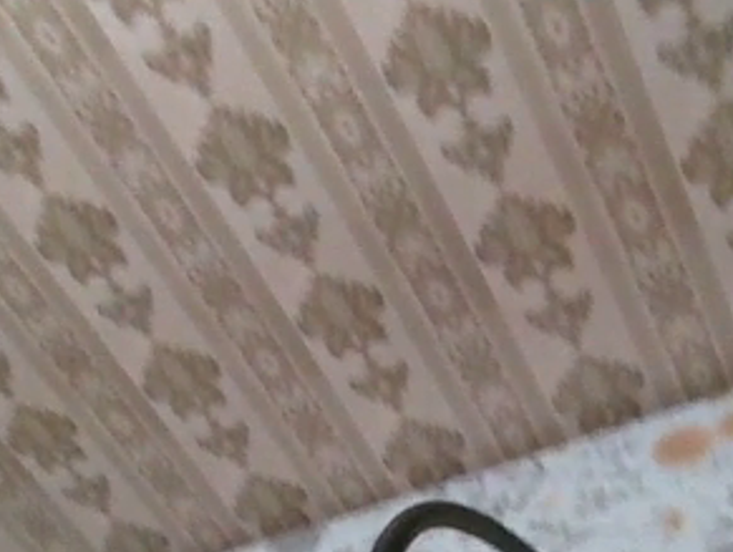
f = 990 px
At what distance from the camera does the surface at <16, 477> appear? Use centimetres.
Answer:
roughly 82.0 cm
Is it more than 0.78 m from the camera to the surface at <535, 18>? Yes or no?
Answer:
no
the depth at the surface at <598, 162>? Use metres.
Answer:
roughly 0.633 m
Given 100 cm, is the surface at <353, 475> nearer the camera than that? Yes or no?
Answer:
yes
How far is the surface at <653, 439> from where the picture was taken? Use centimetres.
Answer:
roughly 67.7 cm
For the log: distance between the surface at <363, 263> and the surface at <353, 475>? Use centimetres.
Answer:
roughly 19.0 cm
